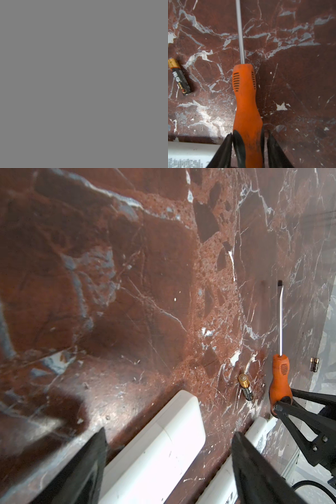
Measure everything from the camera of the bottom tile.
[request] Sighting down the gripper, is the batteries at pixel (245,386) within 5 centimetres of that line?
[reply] No
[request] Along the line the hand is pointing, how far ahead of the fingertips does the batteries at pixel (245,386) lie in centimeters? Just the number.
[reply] 11.4
